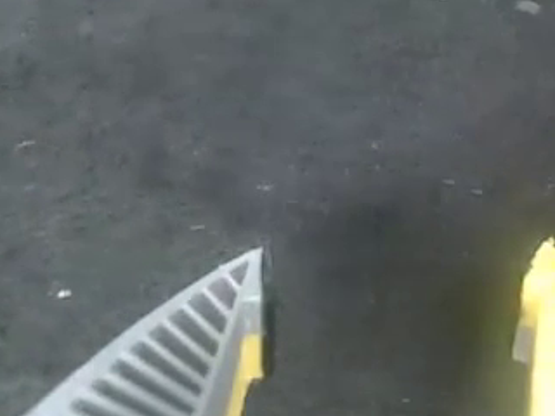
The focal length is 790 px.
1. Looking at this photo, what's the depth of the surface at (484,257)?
approximately 152 millimeters
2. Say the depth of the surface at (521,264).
approximately 152 millimeters
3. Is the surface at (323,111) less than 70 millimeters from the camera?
no
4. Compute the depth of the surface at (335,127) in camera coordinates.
approximately 144 millimeters
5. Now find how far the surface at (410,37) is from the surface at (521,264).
approximately 50 millimeters
